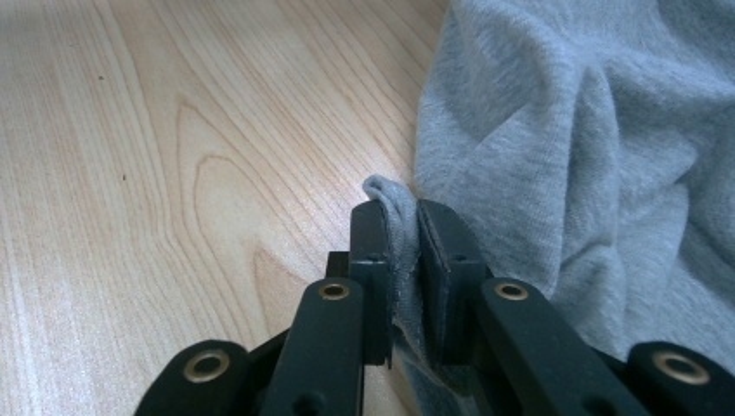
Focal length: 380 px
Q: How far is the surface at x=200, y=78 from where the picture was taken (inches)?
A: 6.0
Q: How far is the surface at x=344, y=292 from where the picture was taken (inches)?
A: 2.8
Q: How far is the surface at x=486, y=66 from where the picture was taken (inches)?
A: 4.7
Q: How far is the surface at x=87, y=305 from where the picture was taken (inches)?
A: 4.4
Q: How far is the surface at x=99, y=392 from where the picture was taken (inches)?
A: 4.0
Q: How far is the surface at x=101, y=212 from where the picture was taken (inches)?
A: 5.0
